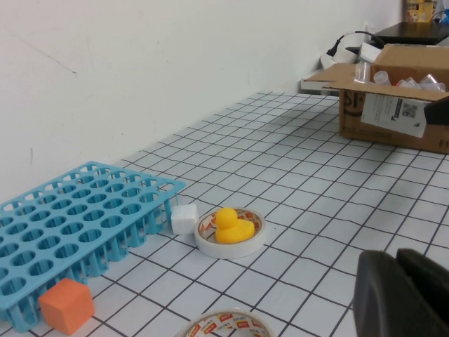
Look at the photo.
The white cube @ (184, 214) vs the orange cube @ (67, 308): which is smaller in real life?
white cube

Toward which side of the frame must the cardboard box @ (404, 62) be moved to get to the orange cube @ (67, 308)? Say left or right.
left

If the robot picked up the orange cube @ (67, 308), which horizontal direction would it need to carry it to reach the white cube @ (184, 214)?
right

Answer right or left: where is the orange cube @ (67, 308) relative to the duck in the photo?
left

For reaching the duck, does the cardboard box @ (404, 62) go up or down in the picture?
down

